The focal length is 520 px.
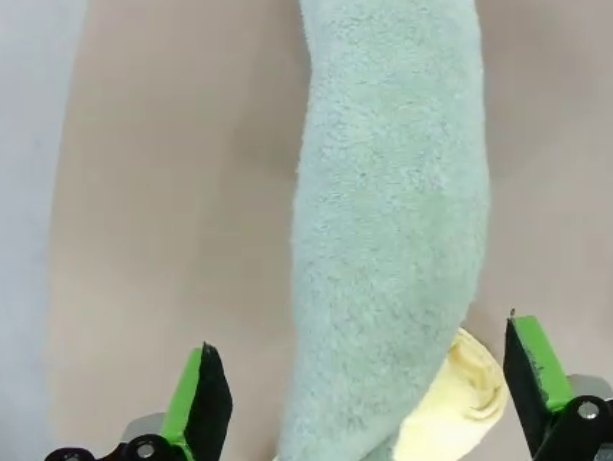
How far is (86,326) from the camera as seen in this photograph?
36.5 centimetres

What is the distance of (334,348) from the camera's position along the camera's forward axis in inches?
4.72

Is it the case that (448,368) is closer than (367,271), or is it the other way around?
(367,271)

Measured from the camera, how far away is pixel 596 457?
8.5 centimetres

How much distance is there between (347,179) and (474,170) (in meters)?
0.040

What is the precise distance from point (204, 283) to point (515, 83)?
0.222m

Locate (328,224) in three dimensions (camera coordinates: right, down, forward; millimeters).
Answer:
(6, -1, 134)

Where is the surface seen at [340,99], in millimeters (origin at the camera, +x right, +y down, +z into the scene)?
(10, -39, 150)

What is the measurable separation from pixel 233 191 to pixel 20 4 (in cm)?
128.0

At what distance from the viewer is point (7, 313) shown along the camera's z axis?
1.620 meters

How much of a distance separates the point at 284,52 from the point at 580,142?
0.553 ft

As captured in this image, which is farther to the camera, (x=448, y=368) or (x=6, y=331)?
(x=6, y=331)

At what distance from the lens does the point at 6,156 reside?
135.6cm

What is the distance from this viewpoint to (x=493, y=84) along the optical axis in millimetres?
250

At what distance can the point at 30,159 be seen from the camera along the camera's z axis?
134.3 centimetres

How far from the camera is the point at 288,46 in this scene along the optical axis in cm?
26.2

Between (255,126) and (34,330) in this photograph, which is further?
(34,330)

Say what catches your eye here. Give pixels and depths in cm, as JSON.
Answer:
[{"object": "cone", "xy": [388, 163], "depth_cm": 13.9}]
